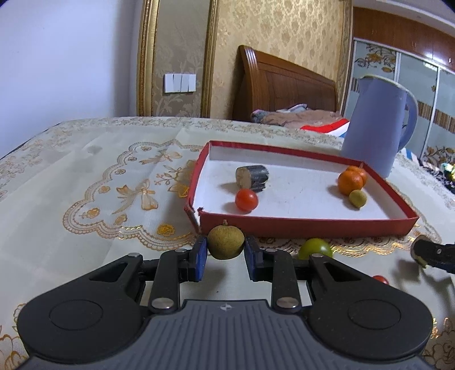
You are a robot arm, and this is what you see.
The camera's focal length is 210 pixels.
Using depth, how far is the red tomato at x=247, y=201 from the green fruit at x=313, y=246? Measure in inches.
Around 3.8 inches.
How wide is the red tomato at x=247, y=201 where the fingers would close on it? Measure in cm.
2.8 centimetres wide.
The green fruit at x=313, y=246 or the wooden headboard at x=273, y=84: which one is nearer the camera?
The green fruit sits closer.
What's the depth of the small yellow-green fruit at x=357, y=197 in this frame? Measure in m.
0.276 metres, roughly.
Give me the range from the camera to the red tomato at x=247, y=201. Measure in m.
It's roughly 0.244 metres from the lens.
